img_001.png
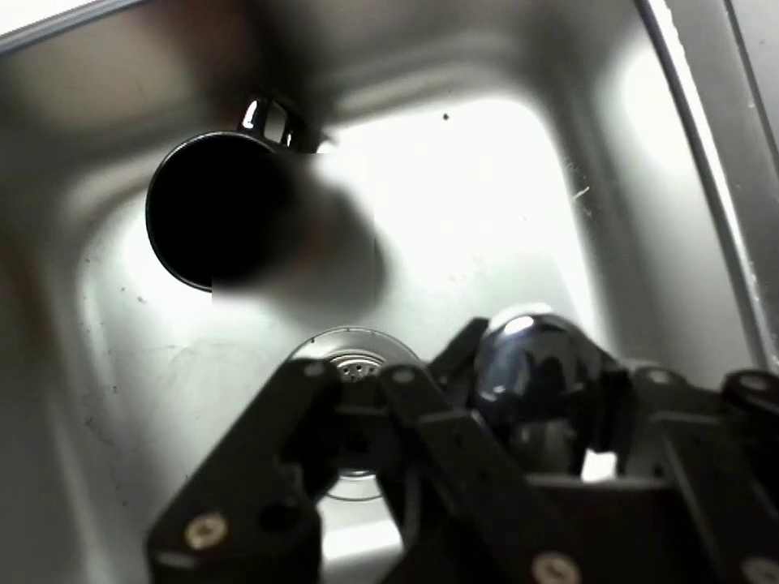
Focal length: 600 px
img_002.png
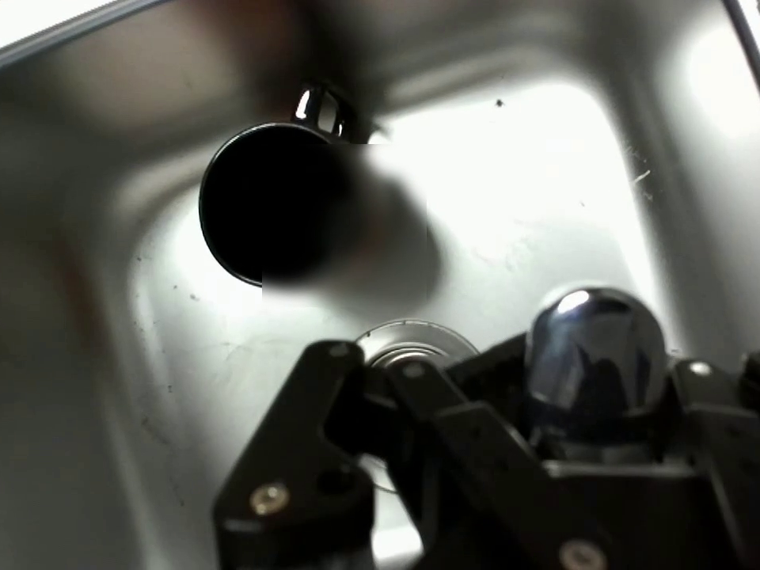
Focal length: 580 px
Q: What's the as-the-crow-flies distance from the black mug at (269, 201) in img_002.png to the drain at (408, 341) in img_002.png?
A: That's roughly 14.4cm.
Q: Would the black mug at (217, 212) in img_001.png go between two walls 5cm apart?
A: No.
